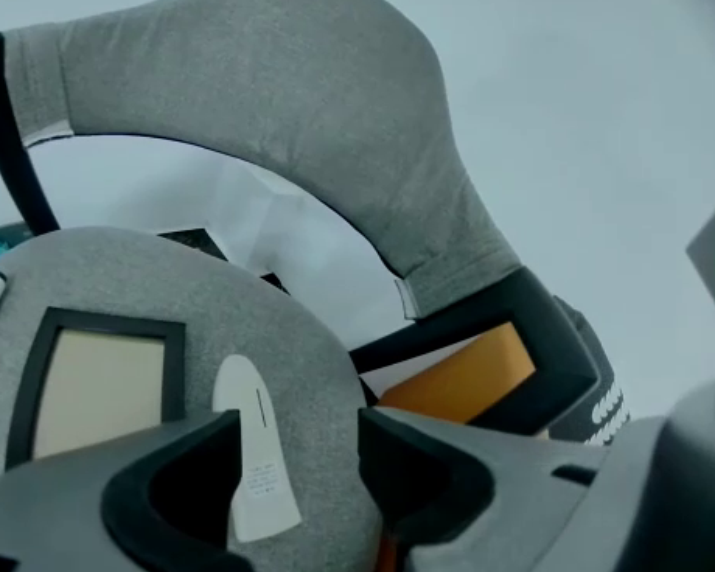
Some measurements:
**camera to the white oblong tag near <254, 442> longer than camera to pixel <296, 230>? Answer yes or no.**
no

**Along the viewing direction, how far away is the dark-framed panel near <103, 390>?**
8.5 cm

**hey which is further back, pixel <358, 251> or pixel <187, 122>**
pixel <358, 251>

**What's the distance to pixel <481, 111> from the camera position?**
39.5 cm

